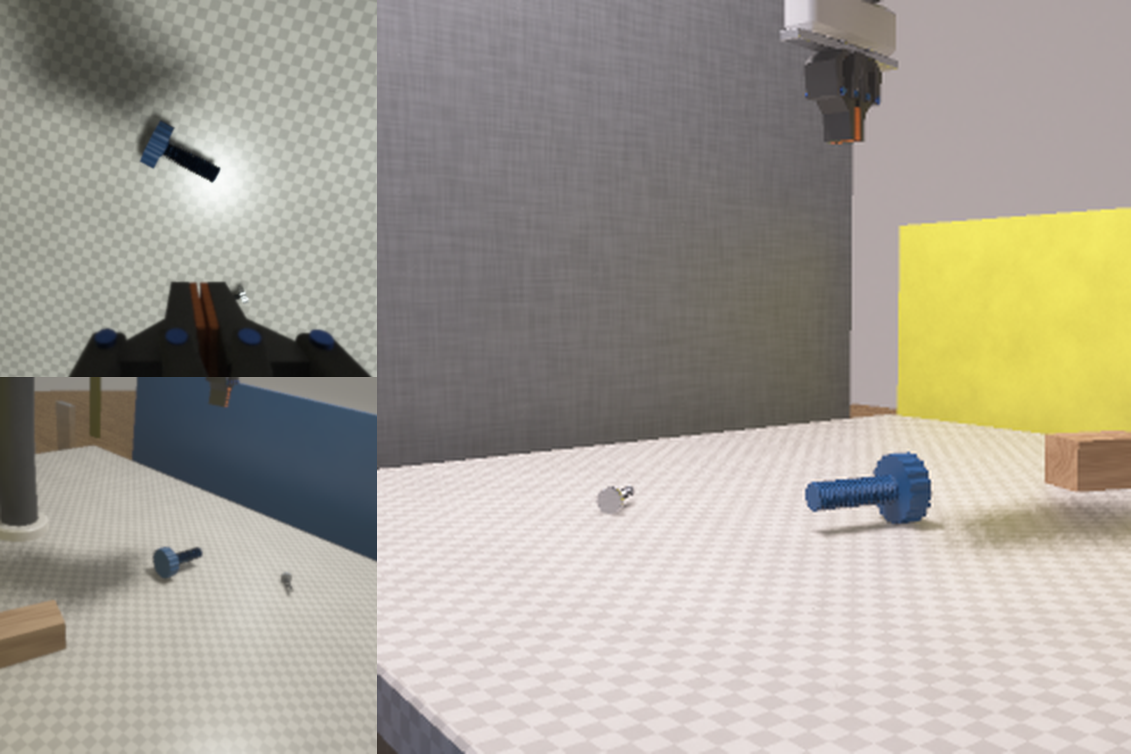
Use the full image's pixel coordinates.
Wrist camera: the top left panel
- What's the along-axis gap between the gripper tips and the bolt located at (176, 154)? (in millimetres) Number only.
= 226
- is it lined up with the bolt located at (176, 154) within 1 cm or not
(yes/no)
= no
